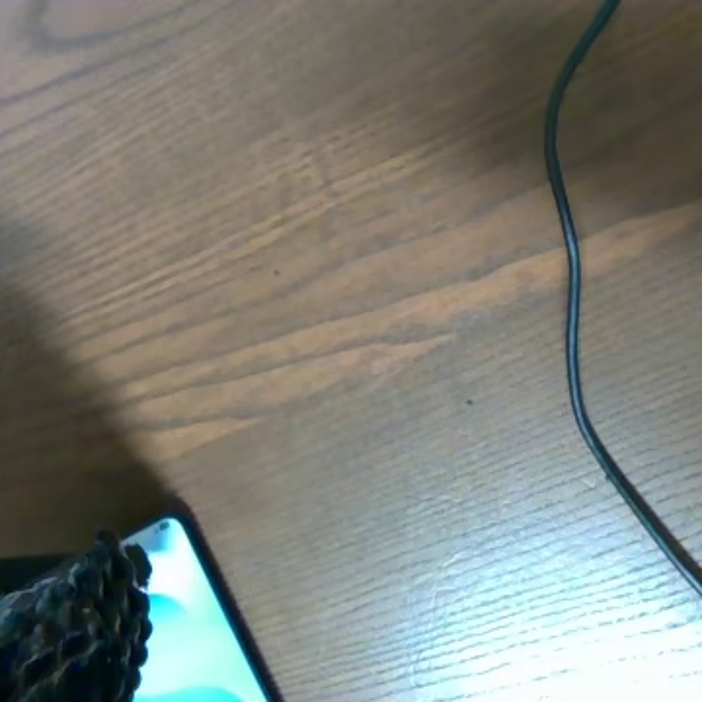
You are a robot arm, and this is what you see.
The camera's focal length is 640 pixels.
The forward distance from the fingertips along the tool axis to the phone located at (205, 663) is 5.5 inches.
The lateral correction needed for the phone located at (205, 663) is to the left.
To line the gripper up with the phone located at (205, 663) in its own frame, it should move 4.3 inches left and 7.6 inches down.
